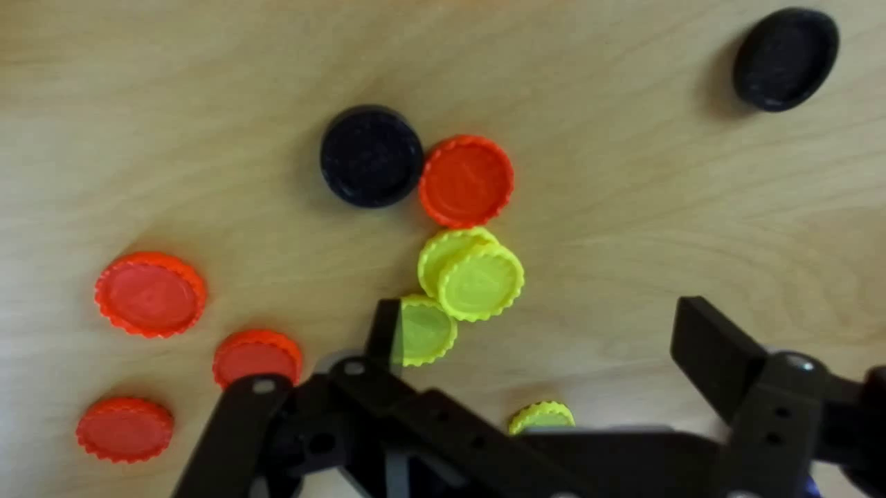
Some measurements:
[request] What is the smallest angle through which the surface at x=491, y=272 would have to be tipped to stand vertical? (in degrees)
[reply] 87 degrees
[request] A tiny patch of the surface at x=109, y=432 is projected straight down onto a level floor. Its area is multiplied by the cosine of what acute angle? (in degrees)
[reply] 1 degree
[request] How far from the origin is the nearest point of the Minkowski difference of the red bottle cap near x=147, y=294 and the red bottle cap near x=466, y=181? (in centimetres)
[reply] 7.9cm
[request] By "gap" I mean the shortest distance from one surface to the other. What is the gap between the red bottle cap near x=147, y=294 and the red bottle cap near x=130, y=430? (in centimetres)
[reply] 3.6cm
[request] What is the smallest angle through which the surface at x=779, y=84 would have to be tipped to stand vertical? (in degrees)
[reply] 88 degrees
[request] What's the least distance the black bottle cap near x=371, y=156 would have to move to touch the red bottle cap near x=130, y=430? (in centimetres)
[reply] 11.7cm
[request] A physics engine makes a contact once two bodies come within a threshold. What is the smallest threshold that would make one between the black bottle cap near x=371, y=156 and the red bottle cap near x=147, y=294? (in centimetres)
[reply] 5.6cm
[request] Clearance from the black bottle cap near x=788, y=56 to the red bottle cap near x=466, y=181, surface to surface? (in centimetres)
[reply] 7.9cm
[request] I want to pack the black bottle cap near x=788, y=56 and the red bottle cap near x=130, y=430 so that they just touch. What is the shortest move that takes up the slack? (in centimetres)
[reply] 24.0cm
